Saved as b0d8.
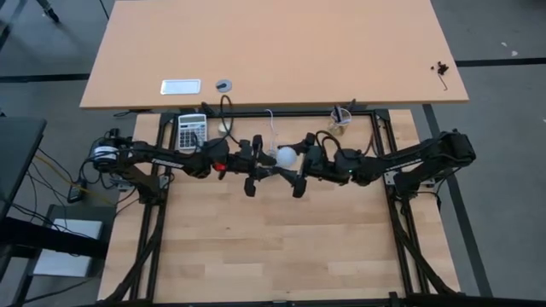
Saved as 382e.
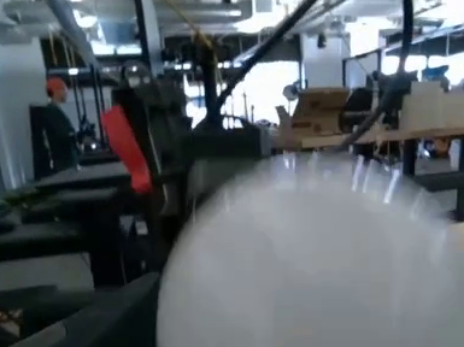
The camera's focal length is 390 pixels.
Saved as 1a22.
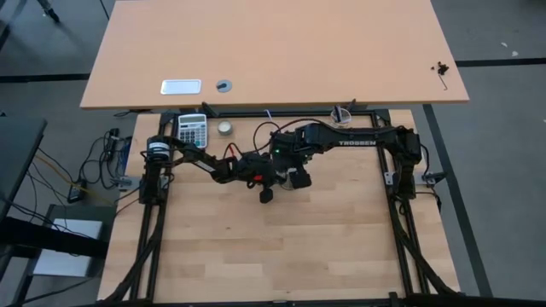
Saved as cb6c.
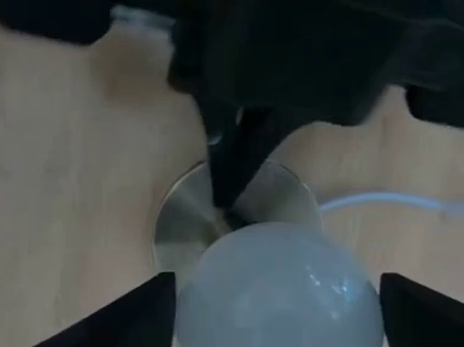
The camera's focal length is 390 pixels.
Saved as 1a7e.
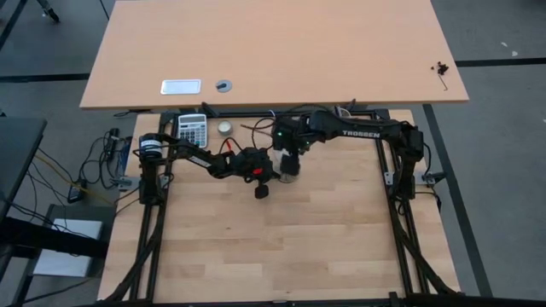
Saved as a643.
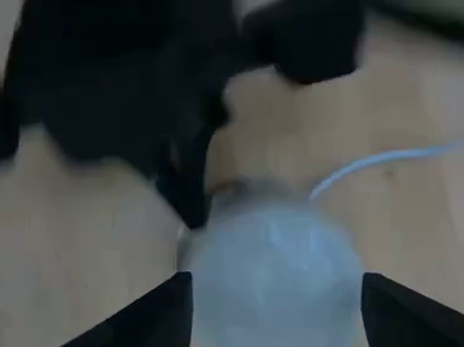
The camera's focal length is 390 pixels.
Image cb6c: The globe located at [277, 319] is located one centimetre from the end effector's fingertips.
